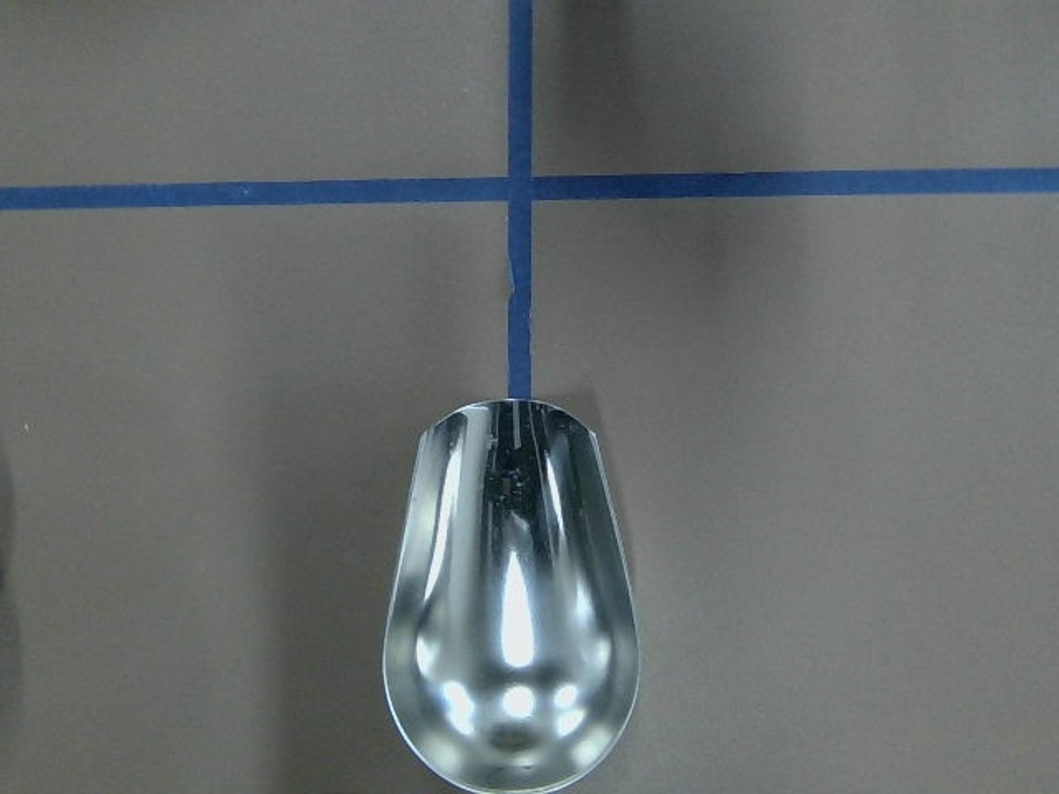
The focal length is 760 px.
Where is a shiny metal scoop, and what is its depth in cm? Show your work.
Position in the image: (513, 652)
Endpoints: (392, 597), (631, 597)
Apparent span = 631 − 392 = 239 px
Actual span ≈ 9.3 cm
Depth = focal length × actual span / apparent span = 760 × 9.3 / 239 = 29.6 cm
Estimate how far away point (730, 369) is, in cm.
31.6
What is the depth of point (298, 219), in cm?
32.7
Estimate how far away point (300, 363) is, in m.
0.33
